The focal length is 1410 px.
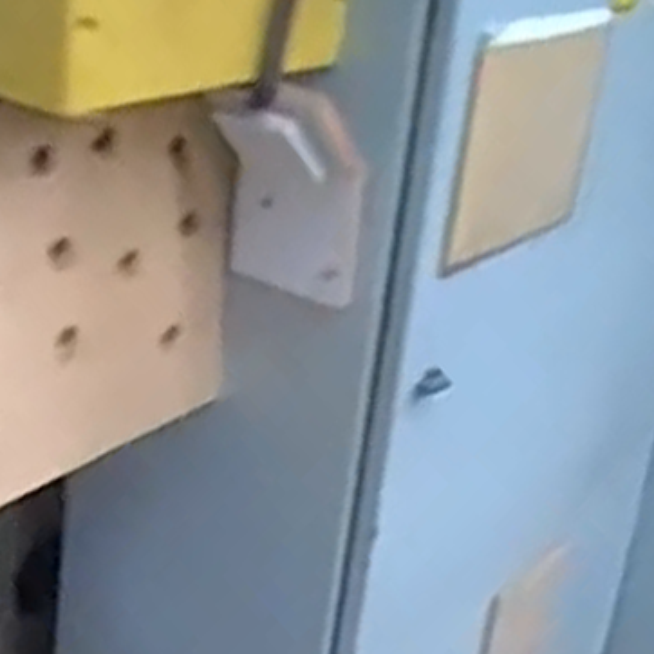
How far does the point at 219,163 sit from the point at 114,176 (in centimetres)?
16.9

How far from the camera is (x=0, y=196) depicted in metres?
1.076

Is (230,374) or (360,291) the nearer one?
(360,291)

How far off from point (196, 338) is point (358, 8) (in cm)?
36.5

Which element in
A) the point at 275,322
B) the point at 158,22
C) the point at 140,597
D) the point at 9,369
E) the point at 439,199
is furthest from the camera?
the point at 140,597

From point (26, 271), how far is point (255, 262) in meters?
0.282

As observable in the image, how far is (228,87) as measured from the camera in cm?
114.6

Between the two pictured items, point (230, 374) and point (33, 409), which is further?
point (230, 374)

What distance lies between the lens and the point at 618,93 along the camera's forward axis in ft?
5.457

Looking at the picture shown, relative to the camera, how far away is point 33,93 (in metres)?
0.986

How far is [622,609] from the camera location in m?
2.168

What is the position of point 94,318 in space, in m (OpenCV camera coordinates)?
(-0.204, -0.007, 1.223)

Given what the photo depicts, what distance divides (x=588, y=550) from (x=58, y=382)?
0.983 meters

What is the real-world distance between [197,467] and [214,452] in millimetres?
34

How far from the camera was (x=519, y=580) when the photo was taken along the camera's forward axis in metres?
1.776

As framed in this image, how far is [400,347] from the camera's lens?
51.14 inches

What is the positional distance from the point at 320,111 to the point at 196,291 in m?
0.237

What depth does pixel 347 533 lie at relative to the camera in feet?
4.615

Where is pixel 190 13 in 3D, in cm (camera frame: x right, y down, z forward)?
(-10.2, -23.5, 104.8)

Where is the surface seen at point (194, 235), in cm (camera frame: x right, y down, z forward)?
(-12.6, -8.7, 132.8)

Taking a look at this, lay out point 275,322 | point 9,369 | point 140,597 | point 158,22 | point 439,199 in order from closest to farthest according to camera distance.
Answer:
point 158,22 < point 9,369 < point 439,199 < point 275,322 < point 140,597

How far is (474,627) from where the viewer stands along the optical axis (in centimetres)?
178.6

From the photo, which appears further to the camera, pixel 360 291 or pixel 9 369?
pixel 360 291
